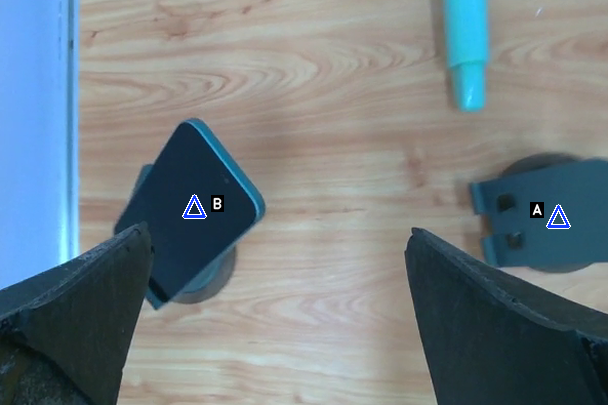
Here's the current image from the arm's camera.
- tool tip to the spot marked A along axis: 9.3cm.
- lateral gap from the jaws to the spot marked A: Right 19.2cm.
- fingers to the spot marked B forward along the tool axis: 7.5cm.
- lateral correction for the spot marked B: Left 5.2cm.
